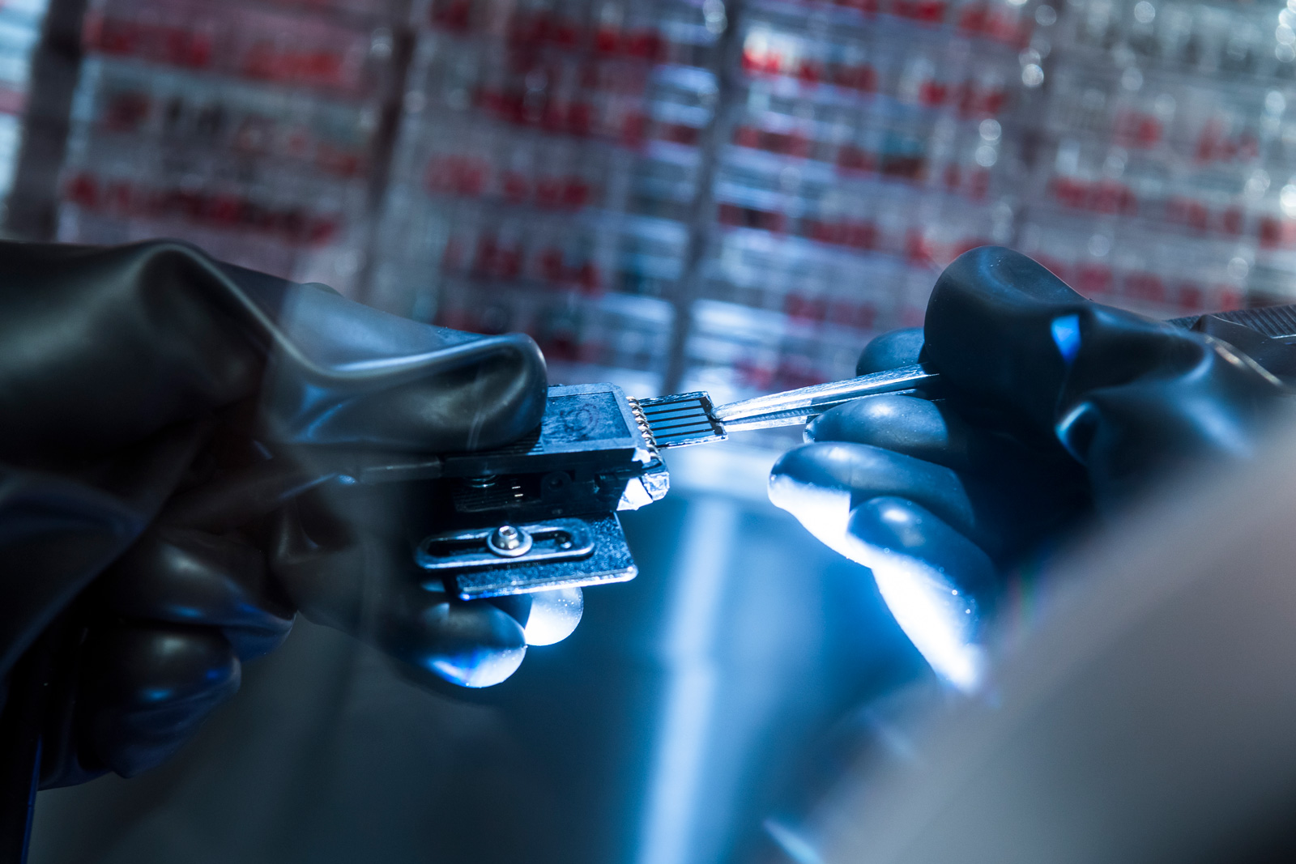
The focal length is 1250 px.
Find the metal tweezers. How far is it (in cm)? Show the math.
Position in the image: (770, 408)
Opposite edges: (648, 427), (939, 377)
Size in the image = √((939 - 648)² + (427 - 377)²) = 295 px
True size ≈ 6.1 cm
Depth = focal length · true size / size in the image = 1250 · 6.1 / 295 = 25.8 cm
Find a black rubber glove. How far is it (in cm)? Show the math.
Position in the image: (1015, 438)
Opposite edges: (820, 539), (1233, 325)
Size in the image = √((1233 - 820)² + (539 - 325)²) = 465 px
True size ≈ 9.2 cm
Depth = focal length · true size / size in the image = 1250 · 9.2 / 465 = 24.7 cm
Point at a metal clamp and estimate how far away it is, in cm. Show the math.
Position in the image: (505, 546)
Opposite edges: (414, 555), (593, 538)
Size in the image = √((593 - 414)² + (555 - 538)²) = 180 px
True size ≈ 3.2 cm
Depth = focal length · true size / size in the image = 1250 · 3.2 / 180 = 22.2 cm
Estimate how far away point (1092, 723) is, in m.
0.241
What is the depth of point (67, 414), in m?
0.203
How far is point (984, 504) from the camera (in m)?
0.254
